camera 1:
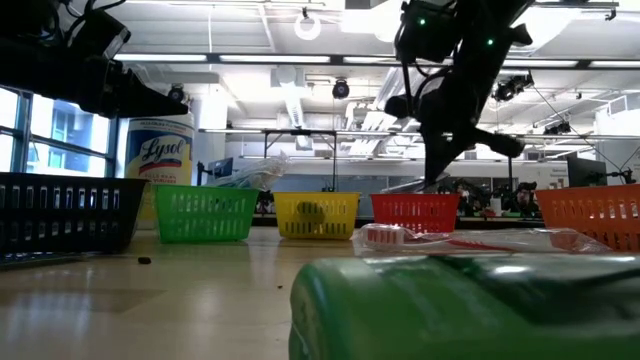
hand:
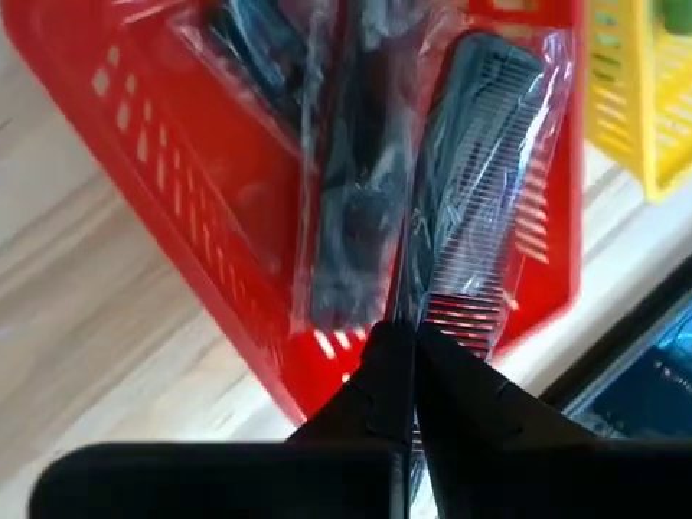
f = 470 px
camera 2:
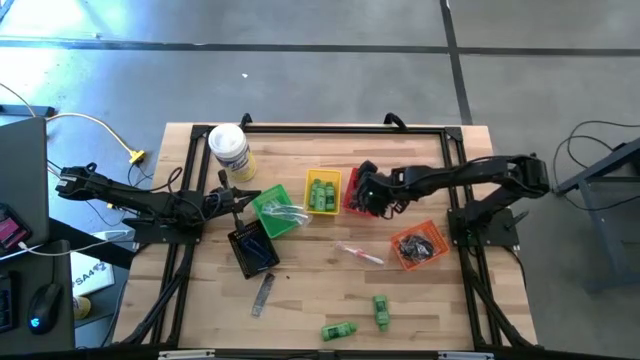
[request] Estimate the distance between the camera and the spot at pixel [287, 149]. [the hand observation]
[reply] Approximately 133mm
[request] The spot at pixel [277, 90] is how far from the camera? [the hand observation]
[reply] Approximately 124mm
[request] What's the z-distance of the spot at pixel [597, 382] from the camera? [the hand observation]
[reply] Approximately 295mm
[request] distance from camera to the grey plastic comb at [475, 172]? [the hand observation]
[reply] Approximately 112mm
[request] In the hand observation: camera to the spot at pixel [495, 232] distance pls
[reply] Approximately 116mm
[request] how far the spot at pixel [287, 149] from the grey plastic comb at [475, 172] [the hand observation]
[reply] Approximately 53mm
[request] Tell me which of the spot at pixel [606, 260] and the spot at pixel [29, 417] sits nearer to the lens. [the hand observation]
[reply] The spot at pixel [29, 417]
